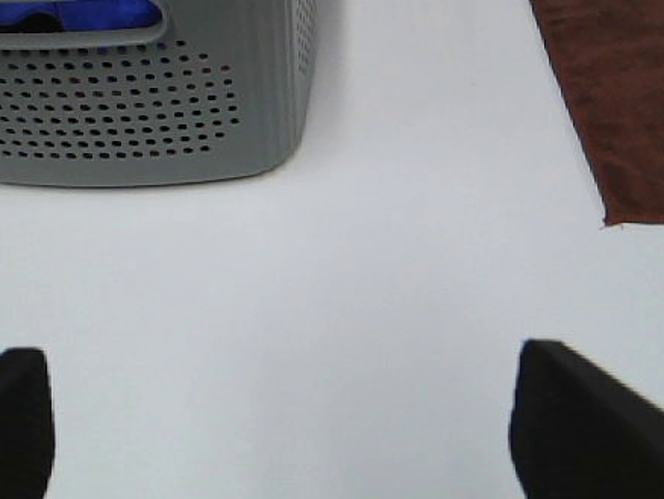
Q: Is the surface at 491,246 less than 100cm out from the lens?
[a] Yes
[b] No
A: a
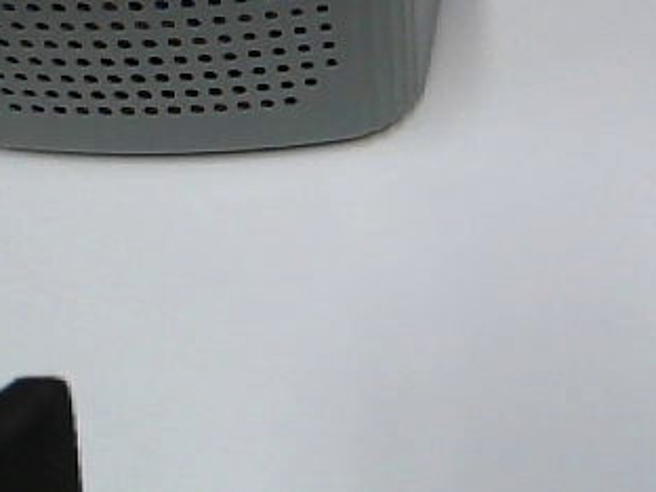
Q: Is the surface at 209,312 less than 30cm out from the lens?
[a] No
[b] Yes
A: a
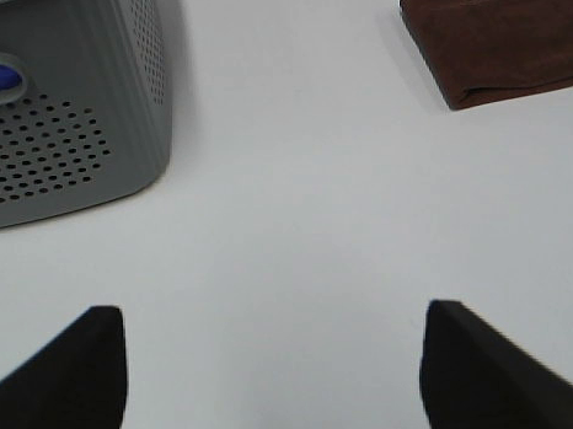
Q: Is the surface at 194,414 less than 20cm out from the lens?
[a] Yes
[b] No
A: b
